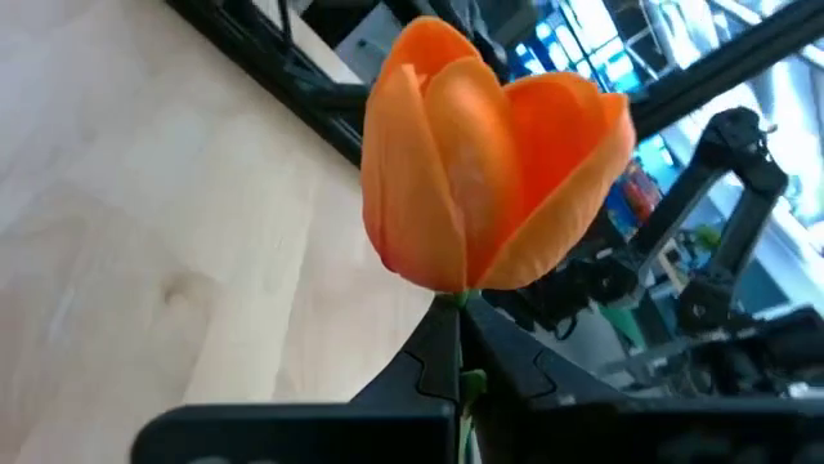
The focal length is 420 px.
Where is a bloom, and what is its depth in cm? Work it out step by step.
Pixel: (483, 181)
Opposite edges: (365, 126), (592, 219)
Size in the image = sqrt((592 - 365)^2 + (219 - 126)^2) = 245 px
Real size ≈ 5.5 cm
Distance = focal length * real size / size in the image = 420 * 5.5 / 245 = 9.4 cm
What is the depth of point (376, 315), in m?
0.34
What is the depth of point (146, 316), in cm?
20.0
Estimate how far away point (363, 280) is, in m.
0.35
